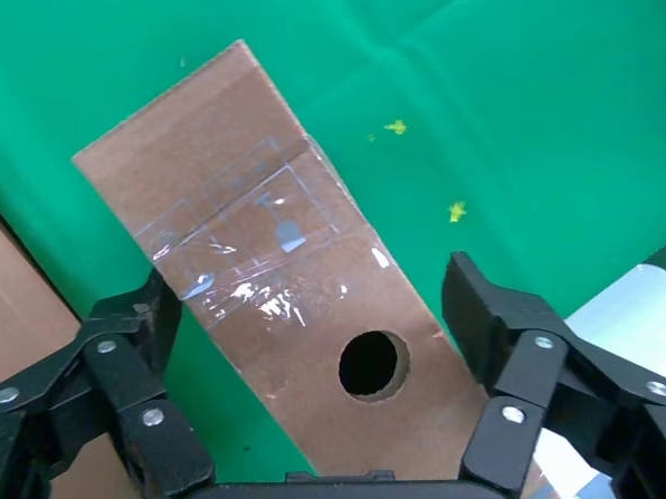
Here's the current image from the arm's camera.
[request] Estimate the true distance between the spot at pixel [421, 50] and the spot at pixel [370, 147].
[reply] ~0.061 m.
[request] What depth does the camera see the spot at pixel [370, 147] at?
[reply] ~0.286 m.
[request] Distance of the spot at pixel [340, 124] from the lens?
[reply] ~0.283 m.
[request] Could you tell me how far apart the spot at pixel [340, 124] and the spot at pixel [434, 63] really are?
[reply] ~0.063 m.
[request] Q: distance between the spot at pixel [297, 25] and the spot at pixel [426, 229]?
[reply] ~0.141 m.
